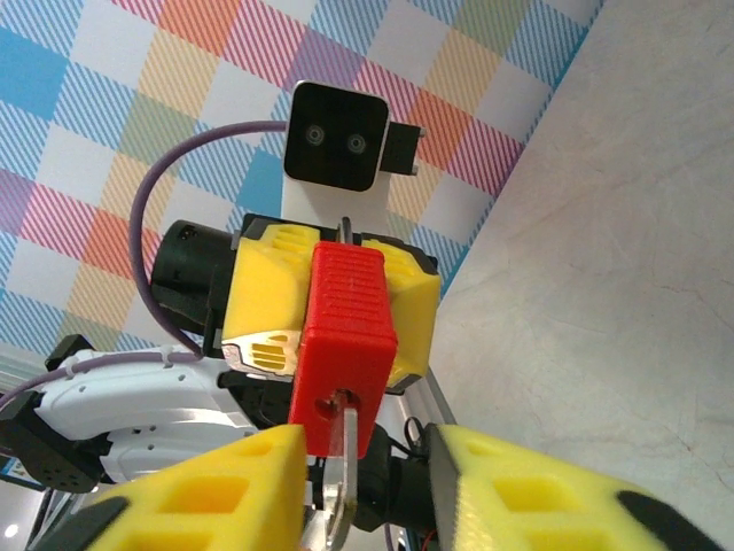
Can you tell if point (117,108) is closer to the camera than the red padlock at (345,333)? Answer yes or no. No.
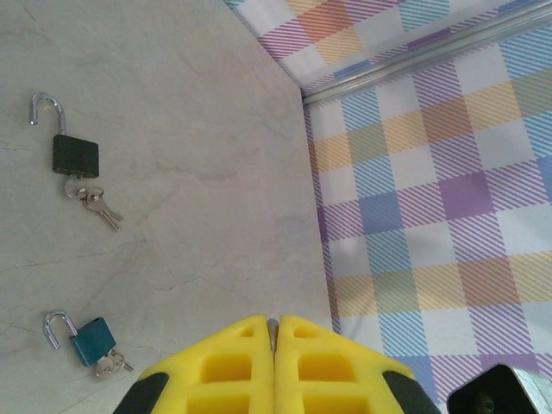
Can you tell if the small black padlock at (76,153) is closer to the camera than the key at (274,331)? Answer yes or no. No.
